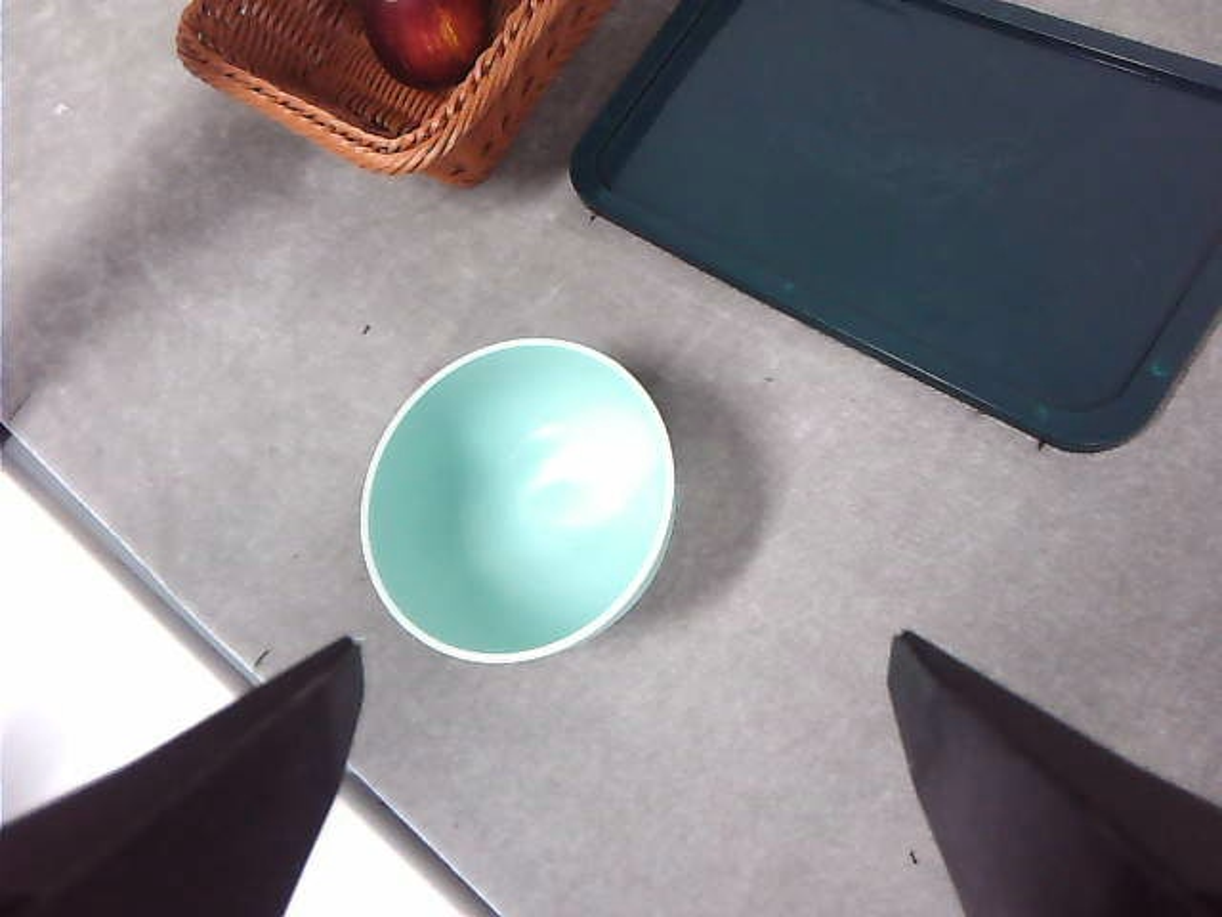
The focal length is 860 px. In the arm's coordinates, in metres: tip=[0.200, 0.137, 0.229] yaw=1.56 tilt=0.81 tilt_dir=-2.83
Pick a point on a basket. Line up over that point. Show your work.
Basket: pixel (380, 86)
Spot straight below the gripper: (809, 753)
Offset right in the image ≈ -0.195 m
Offset up in the image ≈ 0.331 m
Image right, in the arm's axes = (cos(yaw), sin(yaw)) = (cos(1.56), sin(1.56)) = (0.011, 1.000)
Image up, in the arm's axes = (-sin(yaw), cos(yaw)) = (-1.000, 0.011)
Move = offset right * image right + offset up * image up = -0.195 * (0.011, 1.000) + 0.331 * (-1.000, 0.011) = (-0.333, -0.191) m
Goal = tip + move = (0.200, 0.137) + (-0.333, -0.191) = (-0.133, -0.054) m
Distance to move = sqrt((-0.333)^2 + (-0.191)^2) = 0.384 m
Lined up before moving (within 0.02 m)? 0.384 >= 0.02, so no
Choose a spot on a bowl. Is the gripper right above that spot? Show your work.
Bowl: pixel (518, 501)
Spot straight below the gripper: (809, 753)
Offset right in the image ≈ -0.114 m
Offset up in the image ≈ 0.101 m
Image right, in the arm's axes = (cos(yaw), sin(yaw)) = (cos(1.56), sin(1.56)) = (0.011, 1.000)
Image up, in the arm's axes = (-sin(yaw), cos(yaw)) = (-1.000, 0.011)
Move = offset right * image right + offset up * image up = -0.114 * (0.011, 1.000) + 0.101 * (-1.000, 0.011) = (-0.102, -0.113) m
Goal = tip + move = (0.200, 0.137) + (-0.102, -0.113) = (0.098, 0.024) m
Distance to move = sqrt((-0.102)^2 + (-0.113)^2) = 0.152 m
Lined up (within 0.02 m)? 0.152 >= 0.02, so no
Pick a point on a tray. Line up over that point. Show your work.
Tray: pixel (917, 193)
Spot straight below the gripper: (809, 753)
Offset right in the image ≈ 0.061 m
Offset up in the image ≈ 0.218 m
Image right, in the arm's axes = (cos(yaw), sin(yaw)) = (cos(1.56), sin(1.56)) = (0.011, 1.000)
Image up, in the arm's axes = (-sin(yaw), cos(yaw)) = (-1.000, 0.011)
Move = offset right * image right + offset up * image up = 0.061 * (0.011, 1.000) + 0.218 * (-1.000, 0.011) = (-0.217, 0.063) m
Goal = tip + move = (0.200, 0.137) + (-0.217, 0.063) = (-0.017, 0.200) m
Distance to move = sqrt((-0.217)^2 + 0.063^2) = 0.226 m
Lined up before moving (within 0.02 m)? 0.226 >= 0.02, so no
